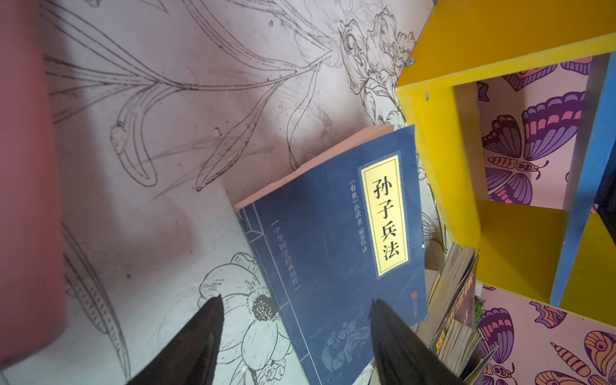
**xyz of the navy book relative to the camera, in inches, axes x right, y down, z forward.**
(1.1, 1.2, 5.9)

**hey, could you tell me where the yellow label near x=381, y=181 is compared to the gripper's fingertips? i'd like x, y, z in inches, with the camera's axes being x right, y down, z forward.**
(2.5, -2.2, 2.4)

